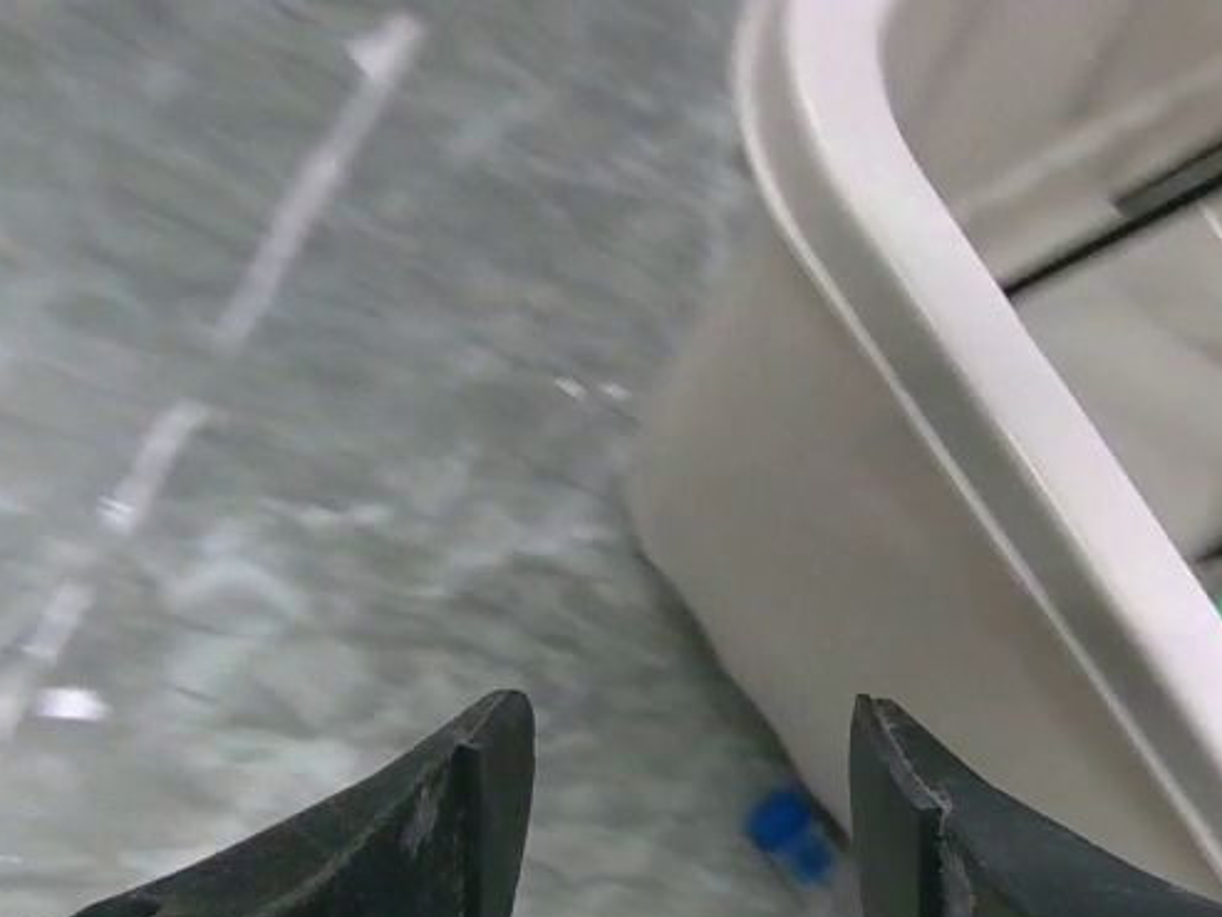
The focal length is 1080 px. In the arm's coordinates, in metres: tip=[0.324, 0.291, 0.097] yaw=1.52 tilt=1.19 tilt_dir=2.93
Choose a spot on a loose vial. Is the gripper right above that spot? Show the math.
Loose vial: pixel (794, 836)
Spot straight below the gripper: (552, 789)
Error right in the image ≈ 0.053 m
Error up in the image ≈ -0.008 m
Image right, in the arm's axes = (cos(yaw), sin(yaw)) = (cos(1.52), sin(1.52)) = (0.051, 0.999)
Image up, in the arm's axes = (-sin(yaw), cos(yaw)) = (-0.999, 0.051)
Move = error right × image right + error up × image up = 0.053 × (0.051, 0.999) + (-0.008) × (-0.999, 0.051) = (0.011, 0.053) m
Goal = tip + move = (0.324, 0.291) + (0.011, 0.053) = (0.335, 0.344) m
Length of the move = √(0.011² + 0.053²) = 0.054 m
Lined up (within 0.02 m)? 0.054 ≥ 0.02, so no
